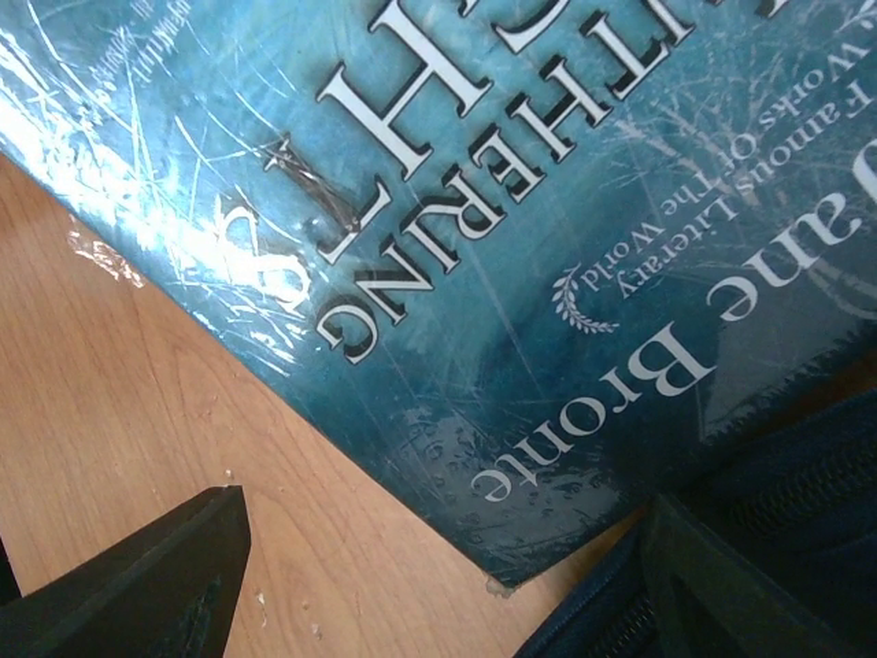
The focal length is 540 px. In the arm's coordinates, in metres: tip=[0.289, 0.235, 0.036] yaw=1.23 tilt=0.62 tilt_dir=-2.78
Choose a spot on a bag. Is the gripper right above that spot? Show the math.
Bag: at (802, 480)
Where the gripper would land: (457, 509)
Offset right in the picture ≈ 0.058 m
Offset up in the picture ≈ 0.008 m
Picture right, in the arm's axes = (cos(yaw), sin(yaw)) = (cos(1.23), sin(1.23)) = (0.334, 0.942)
Picture up, in the arm's axes = (-sin(yaw), cos(yaw)) = (-0.942, 0.334)
Move = offset right × picture right + offset up × picture up = 0.058 × (0.334, 0.942) + 0.008 × (-0.942, 0.334) = (0.012, 0.057) m
New position = tip + move = (0.289, 0.235) + (0.012, 0.057) = (0.301, 0.292) m
Length of the move = √(0.012² + 0.057²) = 0.058 m
Lined up (within 0.02 m)? 0.058 ≥ 0.02, so no
